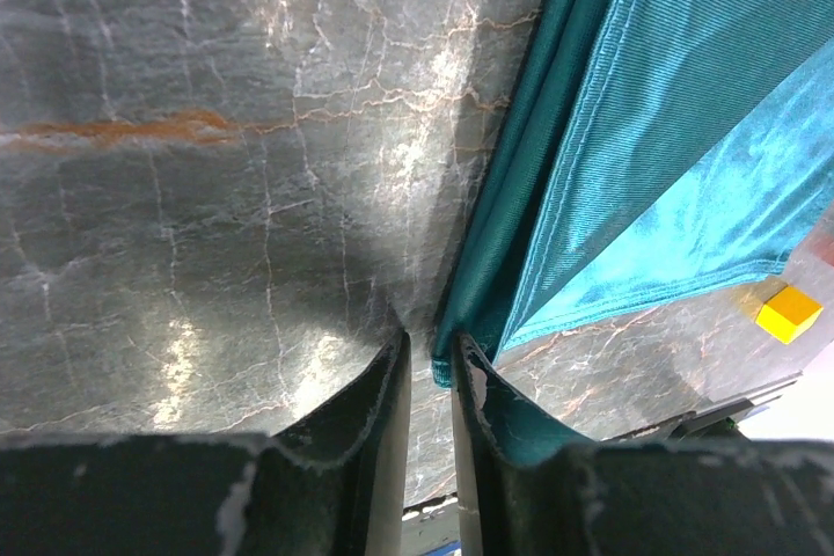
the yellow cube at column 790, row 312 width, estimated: 3 centimeters
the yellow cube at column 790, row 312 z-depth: 34 centimeters
